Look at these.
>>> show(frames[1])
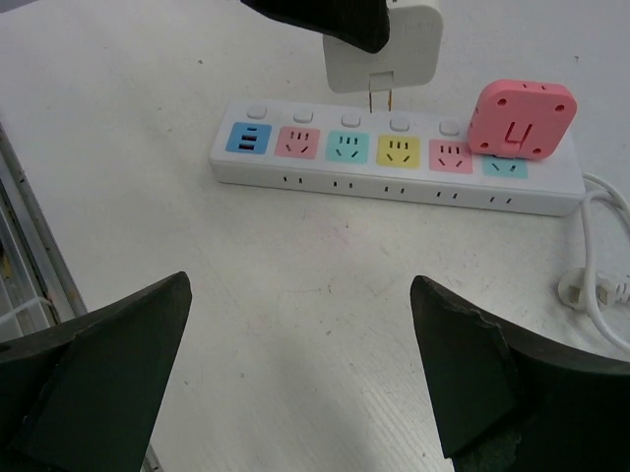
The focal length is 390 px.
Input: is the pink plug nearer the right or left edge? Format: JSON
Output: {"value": "right"}
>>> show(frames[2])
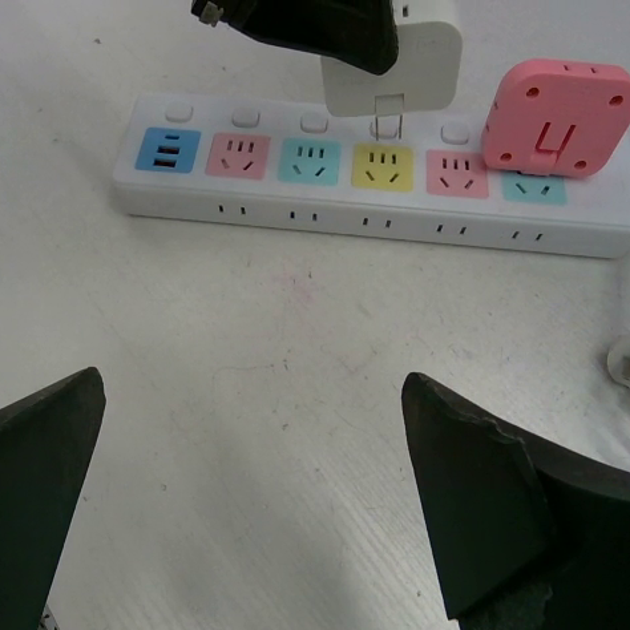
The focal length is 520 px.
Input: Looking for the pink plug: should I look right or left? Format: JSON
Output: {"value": "right"}
